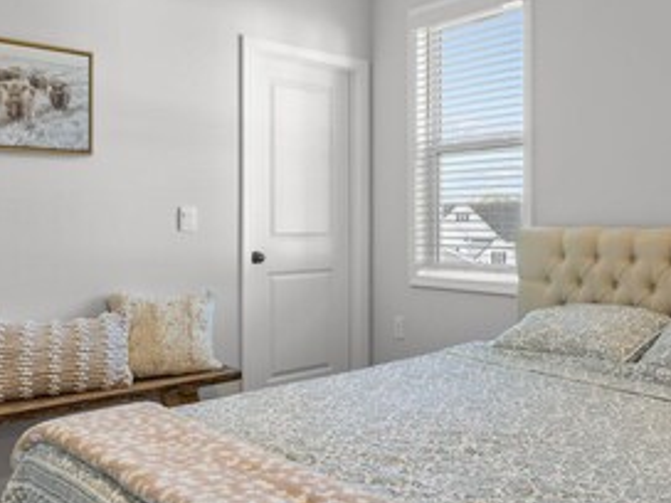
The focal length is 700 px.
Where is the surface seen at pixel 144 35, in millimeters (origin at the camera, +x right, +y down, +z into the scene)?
(-871, -1047, 3608)

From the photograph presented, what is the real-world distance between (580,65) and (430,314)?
5.36 ft

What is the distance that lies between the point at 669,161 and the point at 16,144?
2.80m

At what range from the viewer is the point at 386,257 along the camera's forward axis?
169 inches

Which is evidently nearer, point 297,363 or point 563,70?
point 563,70

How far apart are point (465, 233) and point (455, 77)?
88 centimetres

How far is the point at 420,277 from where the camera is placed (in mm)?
4026

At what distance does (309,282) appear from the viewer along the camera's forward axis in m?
4.21

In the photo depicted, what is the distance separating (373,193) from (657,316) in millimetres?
2212

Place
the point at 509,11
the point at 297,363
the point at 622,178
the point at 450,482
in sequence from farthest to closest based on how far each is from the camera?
1. the point at 297,363
2. the point at 509,11
3. the point at 622,178
4. the point at 450,482

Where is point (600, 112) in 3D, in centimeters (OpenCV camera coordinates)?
(123, -65, 301)

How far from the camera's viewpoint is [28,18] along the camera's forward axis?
335cm

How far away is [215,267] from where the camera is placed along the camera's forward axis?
3.86 metres

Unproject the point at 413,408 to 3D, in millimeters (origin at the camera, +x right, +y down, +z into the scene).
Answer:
(246, 464, 2074)

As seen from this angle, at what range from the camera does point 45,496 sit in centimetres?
181

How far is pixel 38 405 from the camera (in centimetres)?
308

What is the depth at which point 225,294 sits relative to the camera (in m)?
3.90

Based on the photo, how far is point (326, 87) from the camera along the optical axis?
425 cm

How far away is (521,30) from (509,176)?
752 millimetres

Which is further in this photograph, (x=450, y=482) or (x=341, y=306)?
(x=341, y=306)

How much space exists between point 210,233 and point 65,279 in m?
0.72

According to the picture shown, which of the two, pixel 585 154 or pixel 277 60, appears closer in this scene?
pixel 585 154

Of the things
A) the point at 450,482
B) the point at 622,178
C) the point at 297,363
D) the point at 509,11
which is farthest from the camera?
the point at 297,363
